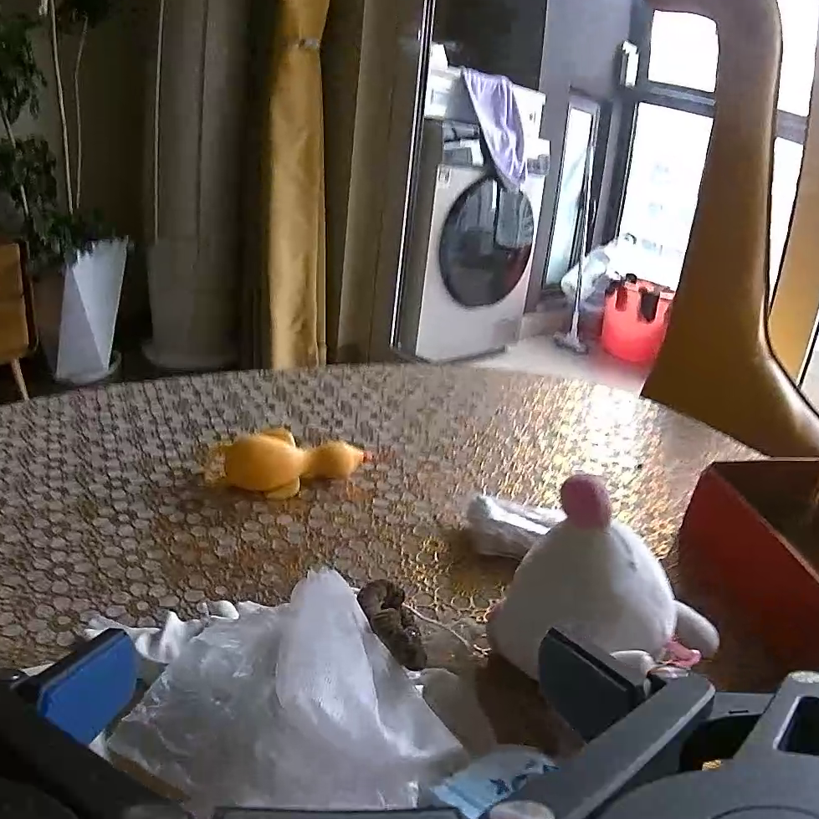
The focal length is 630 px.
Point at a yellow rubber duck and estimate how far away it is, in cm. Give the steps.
Pixel: (268, 461)
Opposite edges: (216, 448), (342, 478)
Apparent size = sqrt((342 - 216)^2 + (478 - 448)^2) = 130 px
Physical size ≈ 9.6 cm
Depth = focal length * physical size / apparent size = 630 * 9.6 / 130 = 46.5 cm
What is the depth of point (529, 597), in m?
0.292
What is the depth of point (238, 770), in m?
0.218
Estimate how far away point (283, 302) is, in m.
1.630
